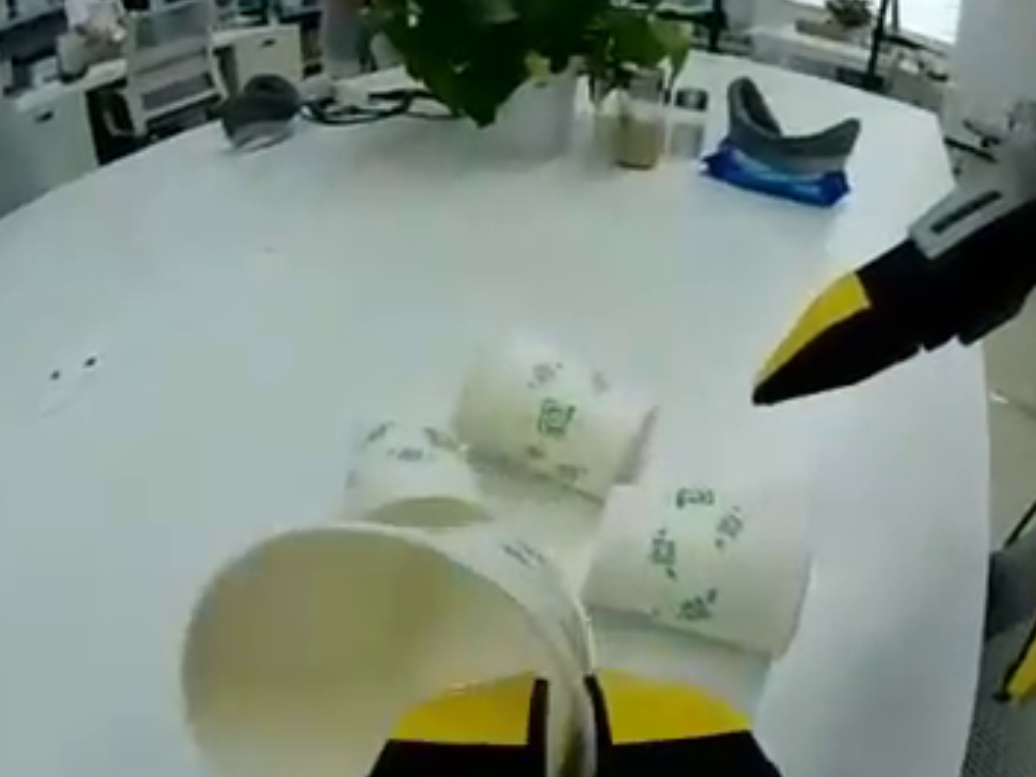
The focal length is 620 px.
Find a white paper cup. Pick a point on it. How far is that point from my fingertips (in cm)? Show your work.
Where the fingertips would meet: at (543, 626), depth ≈ 12.4 cm
White paper cup: at (407, 475), depth ≈ 23.9 cm
Forward = object depth - fingertip depth = 23.9 - 12.4 = 11.5 cm
Right of the fingertips ≈ -5.6 cm
Down from the fingertips ≈ -1.5 cm
Straight-line distance = √(forward² + right² + down²) = √(11.5² + (-5.6)² + (-1.5)²) = 12.9 cm
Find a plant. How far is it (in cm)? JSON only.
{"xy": [478, 19], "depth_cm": 58.2}
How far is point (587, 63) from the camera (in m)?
0.70
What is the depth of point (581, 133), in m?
0.84
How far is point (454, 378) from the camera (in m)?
0.40
